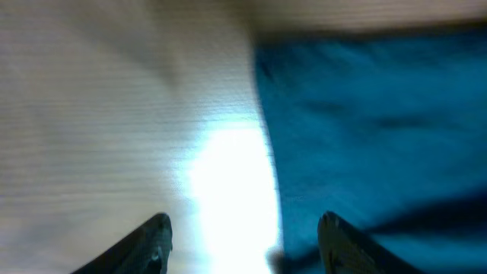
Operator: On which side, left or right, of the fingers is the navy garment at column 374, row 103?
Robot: right
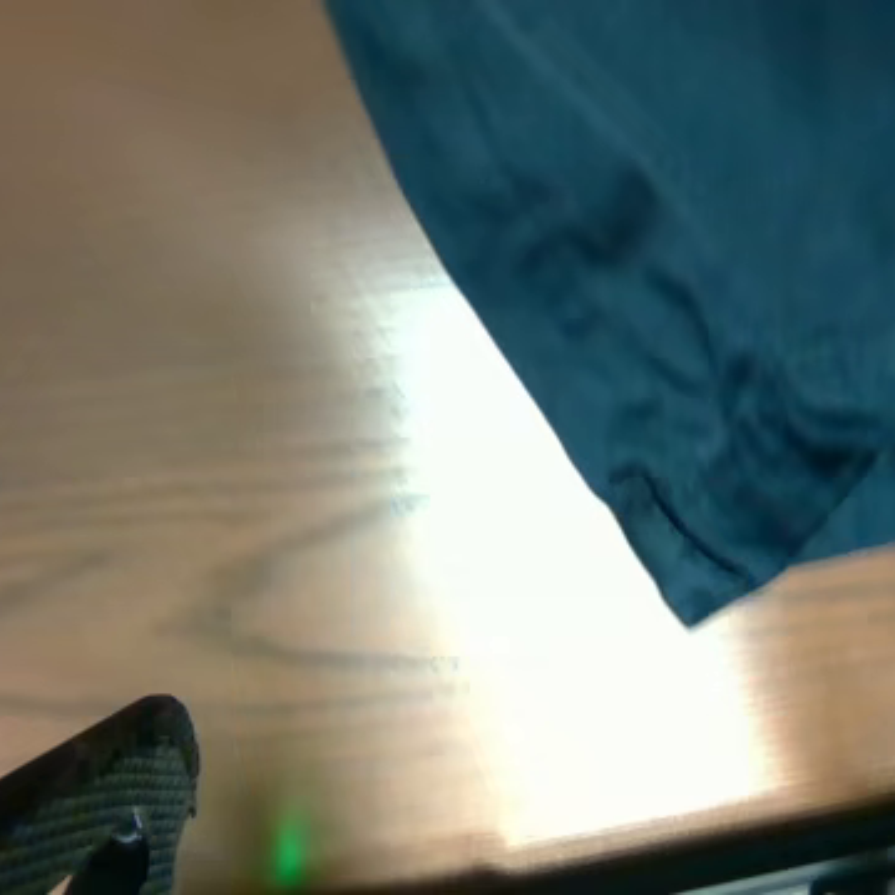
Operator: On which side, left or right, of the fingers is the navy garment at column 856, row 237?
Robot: right
